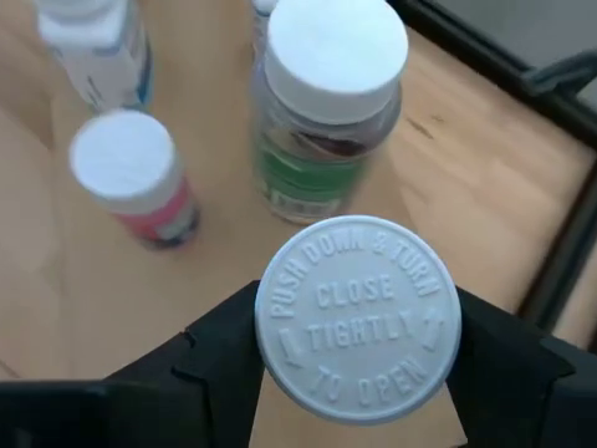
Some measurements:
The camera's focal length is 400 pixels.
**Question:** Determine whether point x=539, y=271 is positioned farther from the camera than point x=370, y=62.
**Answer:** yes

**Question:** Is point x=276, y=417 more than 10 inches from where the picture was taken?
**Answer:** no

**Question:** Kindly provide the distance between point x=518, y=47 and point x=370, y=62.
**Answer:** approx. 11.1 inches

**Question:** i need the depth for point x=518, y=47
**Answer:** approx. 13.4 inches

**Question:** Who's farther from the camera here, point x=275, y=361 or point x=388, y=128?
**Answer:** point x=388, y=128

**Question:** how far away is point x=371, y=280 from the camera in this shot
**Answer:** approx. 3.5 inches

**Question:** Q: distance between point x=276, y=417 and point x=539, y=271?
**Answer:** approx. 8.5 inches

